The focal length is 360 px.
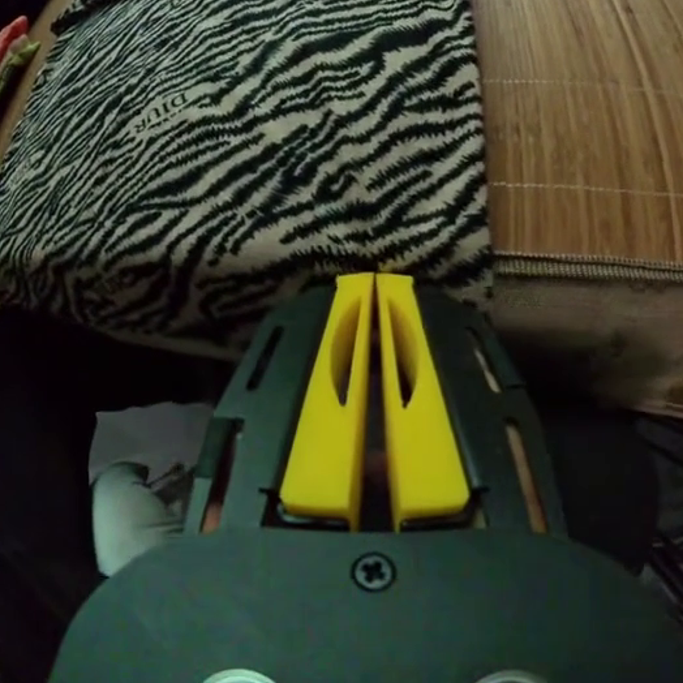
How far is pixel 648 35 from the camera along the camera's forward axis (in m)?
0.113

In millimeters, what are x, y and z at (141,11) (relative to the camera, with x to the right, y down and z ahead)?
(-238, -346, 257)

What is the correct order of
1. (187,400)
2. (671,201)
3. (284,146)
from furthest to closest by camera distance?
(187,400), (284,146), (671,201)

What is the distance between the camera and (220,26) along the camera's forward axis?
0.688ft

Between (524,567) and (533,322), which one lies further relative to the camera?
(533,322)

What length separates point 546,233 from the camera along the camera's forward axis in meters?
0.144

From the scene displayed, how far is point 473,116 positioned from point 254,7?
21.0 cm

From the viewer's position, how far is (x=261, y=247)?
18.1cm

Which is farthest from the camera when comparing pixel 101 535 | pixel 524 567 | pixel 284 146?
pixel 101 535

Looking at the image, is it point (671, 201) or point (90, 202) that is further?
point (90, 202)

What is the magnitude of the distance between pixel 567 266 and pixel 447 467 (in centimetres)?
12.4

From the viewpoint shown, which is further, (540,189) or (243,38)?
(243,38)

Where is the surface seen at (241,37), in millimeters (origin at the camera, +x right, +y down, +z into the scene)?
(-82, -220, 203)

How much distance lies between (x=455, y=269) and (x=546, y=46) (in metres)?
0.152

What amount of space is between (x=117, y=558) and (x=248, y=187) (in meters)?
0.421

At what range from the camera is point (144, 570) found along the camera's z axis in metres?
0.050

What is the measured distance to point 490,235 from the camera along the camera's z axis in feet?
0.501

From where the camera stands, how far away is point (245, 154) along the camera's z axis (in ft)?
0.623

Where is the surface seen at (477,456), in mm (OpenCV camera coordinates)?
(26, 24, 67)

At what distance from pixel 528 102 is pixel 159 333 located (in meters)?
0.301

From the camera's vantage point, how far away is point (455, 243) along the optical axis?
0.497ft

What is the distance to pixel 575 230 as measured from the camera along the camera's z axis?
0.454 feet

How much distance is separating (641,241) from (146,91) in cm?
35.8
